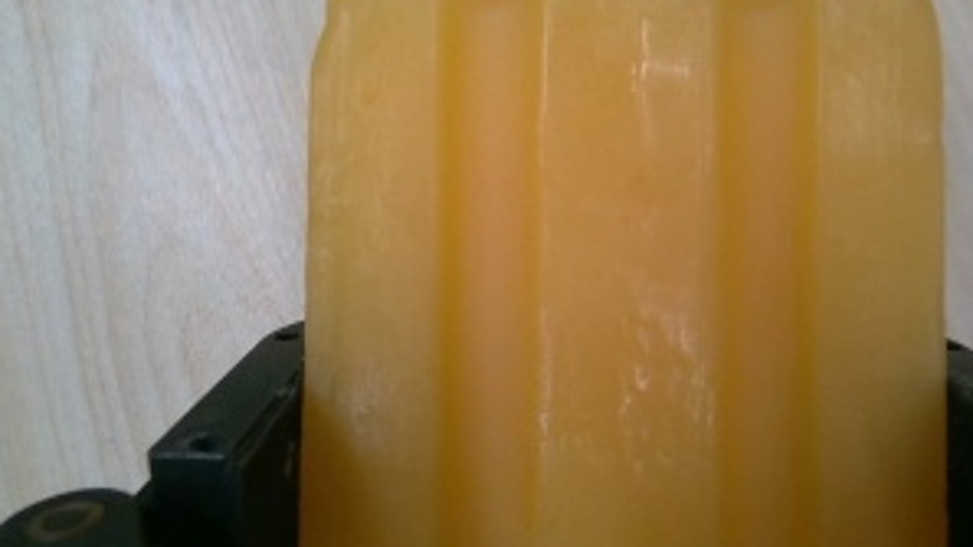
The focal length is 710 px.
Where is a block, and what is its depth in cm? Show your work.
Pixel: (627, 339)
Edge pixels: (306, 332), (941, 332)
Apparent span = 941 - 306 = 635 px
True span ~ 6.8 cm
Depth = focal length * true span / apparent span = 710 * 6.8 / 635 = 7.6 cm
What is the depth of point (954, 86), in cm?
13.4
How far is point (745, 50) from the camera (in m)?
0.08
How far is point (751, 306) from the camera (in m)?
0.07
